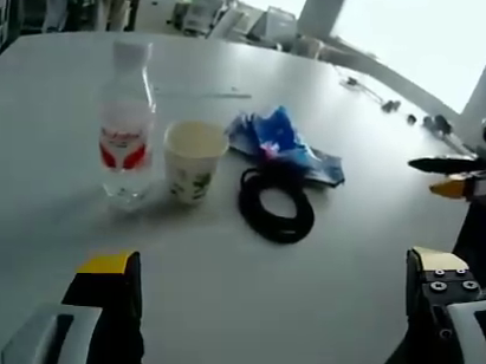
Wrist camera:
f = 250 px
<question>If an outpainting tool extended the scene outward past the bottle at 128,102, away from the blue tissue pack, which border would grow, right or left?</question>
<answer>Left</answer>
<question>Copying the photo's arrangement of the bottle at 128,102 and the blue tissue pack onto a shelf, which side would the bottle at 128,102 occupy, left or right?</question>
<answer>Left</answer>
<question>With a depth crop keeping only points closer than some threshold, which of the bottle at 128,102 or the paper cup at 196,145 could be kept while the other is removed?</question>
<answer>The bottle</answer>
